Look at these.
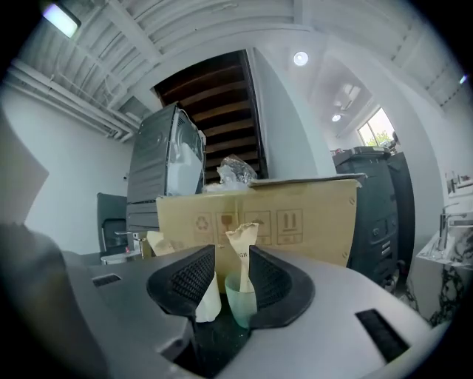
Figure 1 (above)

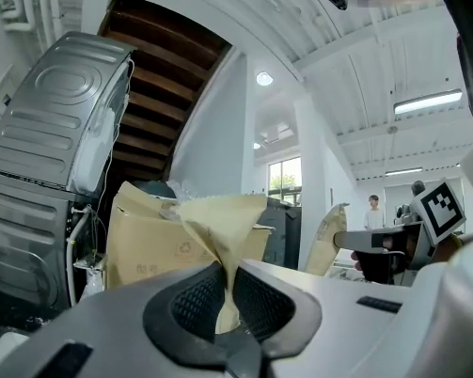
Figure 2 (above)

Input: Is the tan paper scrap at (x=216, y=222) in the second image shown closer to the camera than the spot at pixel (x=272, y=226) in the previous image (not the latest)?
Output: yes
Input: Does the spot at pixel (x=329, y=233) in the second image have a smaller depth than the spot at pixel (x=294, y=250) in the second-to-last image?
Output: no
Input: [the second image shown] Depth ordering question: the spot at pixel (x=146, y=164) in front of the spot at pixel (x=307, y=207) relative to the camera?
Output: no
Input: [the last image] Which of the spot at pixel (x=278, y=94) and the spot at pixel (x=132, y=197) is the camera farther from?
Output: the spot at pixel (x=278, y=94)
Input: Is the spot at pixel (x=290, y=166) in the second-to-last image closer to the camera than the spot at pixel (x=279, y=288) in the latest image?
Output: no
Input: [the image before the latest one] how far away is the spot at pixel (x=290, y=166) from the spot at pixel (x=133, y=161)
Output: roughly 124.4 centimetres
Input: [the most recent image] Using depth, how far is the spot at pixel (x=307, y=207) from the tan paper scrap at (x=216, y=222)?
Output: roughly 146.3 centimetres
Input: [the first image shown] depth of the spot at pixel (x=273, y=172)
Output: roughly 157.7 centimetres
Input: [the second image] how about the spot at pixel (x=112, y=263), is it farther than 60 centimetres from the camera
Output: no
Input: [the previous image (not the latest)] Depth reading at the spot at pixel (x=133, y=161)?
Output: roughly 72.4 centimetres
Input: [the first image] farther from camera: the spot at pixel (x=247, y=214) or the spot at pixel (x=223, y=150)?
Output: the spot at pixel (x=223, y=150)
